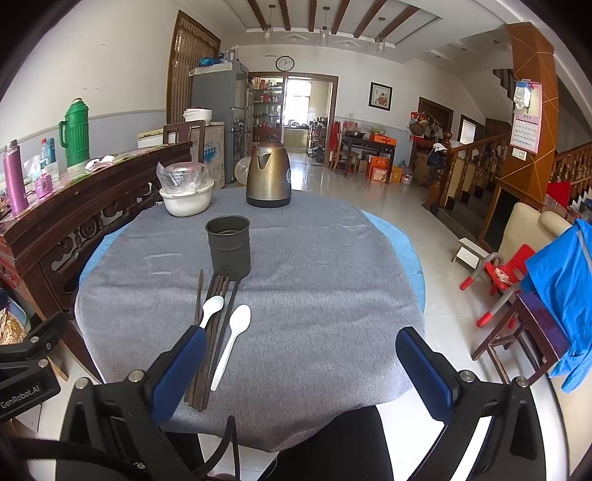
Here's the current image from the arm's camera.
**Question:** Can you estimate how long the dark cup is (mm)? Just the number.
**Answer:** 107

**Question:** closer to camera: the white bowl at column 181, row 206 or the dark cup?
**Answer:** dark cup

**Question:** Do you think the brass kettle or the plastic bag at column 184, row 177 is closer to the camera?
**Answer:** plastic bag

